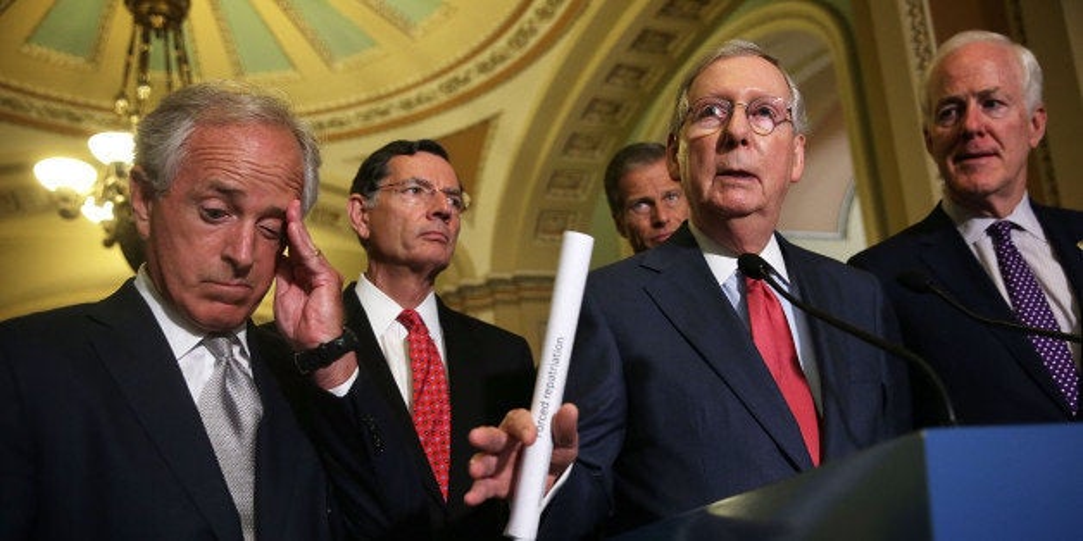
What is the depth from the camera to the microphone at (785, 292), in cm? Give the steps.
Opposite edges: (743, 254), (955, 411)
Real size parallel to the image plane ≈ 31.3 cm
Size in pixels = √((955 - 743)² + (411 - 254)²) = 264 px
Focal length ≈ 990 px
Depth = focal length · real size / size in pixels = 990 · 31.3 / 264 = 117.4 cm
